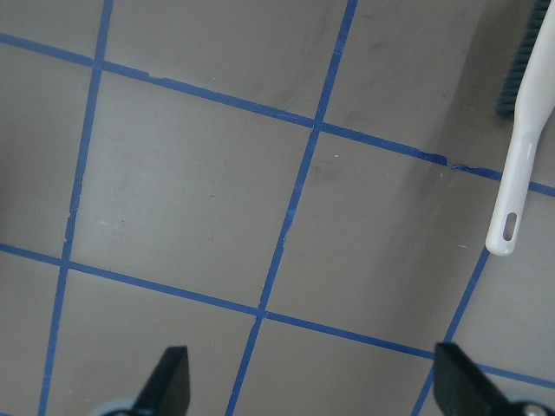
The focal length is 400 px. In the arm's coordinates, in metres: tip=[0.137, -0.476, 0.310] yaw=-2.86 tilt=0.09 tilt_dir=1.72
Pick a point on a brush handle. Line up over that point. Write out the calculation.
Brush handle: pixel (534, 104)
Spot straight below the gripper: (293, 207)
Gap right in the image ≈ 0.232 m
Gap up in the image ≈ 0.109 m
Image right, in the arm's axes = (cos(yaw), sin(yaw)) = (cos(-2.86), sin(-2.86)) = (-0.961, -0.278)
Image up, in the arm's axes = (-sin(yaw), cos(yaw)) = (0.278, -0.961)
Move = gap right · image right + gap up · image up = 0.232 · (-0.961, -0.278) + 0.109 · (0.278, -0.961) = (-0.193, -0.169) m
New position = tip + move = (0.137, -0.476) + (-0.193, -0.169) = (-0.056, -0.645) m
Length of the move = √((-0.193)² + (-0.169)²) = 0.257 m
Lined up already (within 0.02 m)? 0.257 ≥ 0.02, so no
